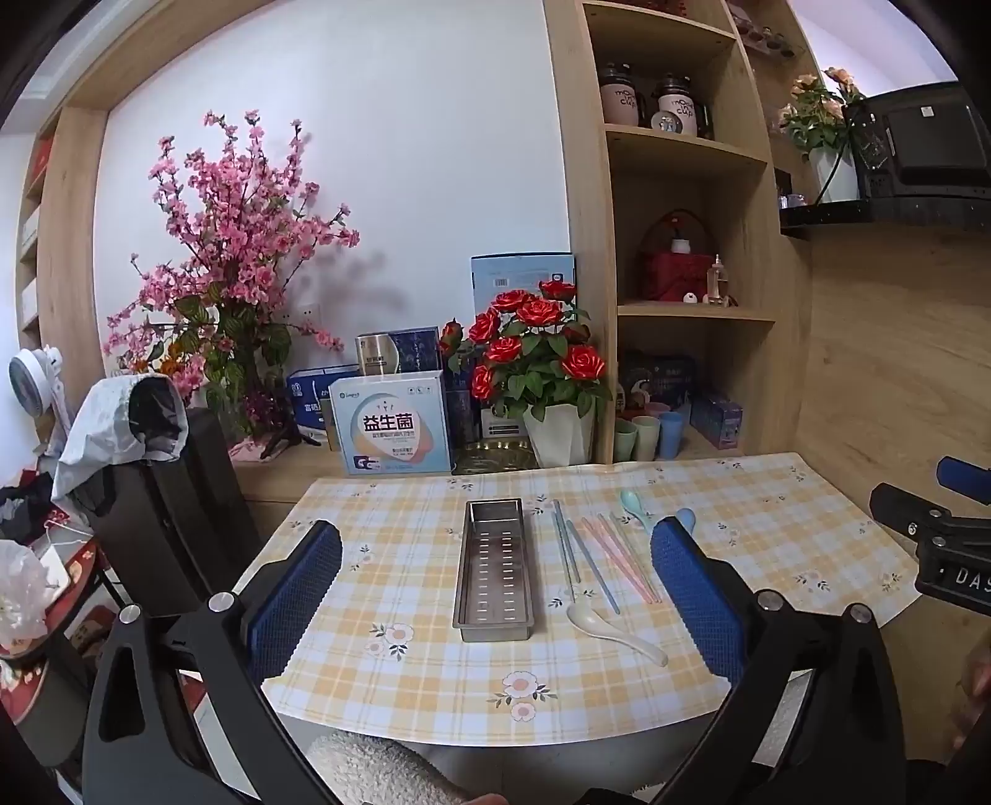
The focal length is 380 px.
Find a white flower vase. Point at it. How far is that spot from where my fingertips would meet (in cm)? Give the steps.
Where the fingertips would meet: at (492, 511), depth ≈ 13.1 cm
White flower vase: at (562, 439), depth ≈ 80.0 cm
Ahead = object depth - fingertip depth = 80.0 - 13.1 = 66.9 cm
Right of the fingertips ≈ 14.8 cm
Down from the fingertips ≈ 2.5 cm
Distance = sqrt(ahead^2 + right^2 + down^2) = sqrt(66.9^2 + 14.8^2 + 2.5^2) = 68.6 cm
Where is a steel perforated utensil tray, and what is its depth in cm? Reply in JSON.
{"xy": [493, 605], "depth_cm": 47.9}
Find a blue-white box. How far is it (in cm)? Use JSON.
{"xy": [390, 420], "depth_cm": 87.5}
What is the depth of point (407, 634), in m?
0.43
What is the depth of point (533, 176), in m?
0.94
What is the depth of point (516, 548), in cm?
59.3
